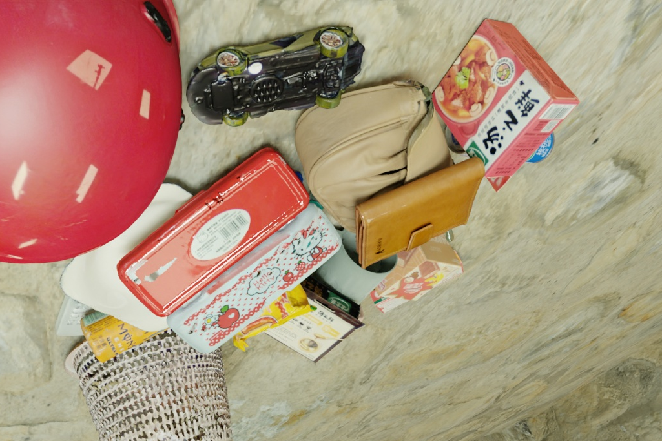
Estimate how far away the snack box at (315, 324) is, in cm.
78.2
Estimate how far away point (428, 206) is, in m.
0.587
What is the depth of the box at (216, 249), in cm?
61.0
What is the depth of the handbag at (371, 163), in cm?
61.7
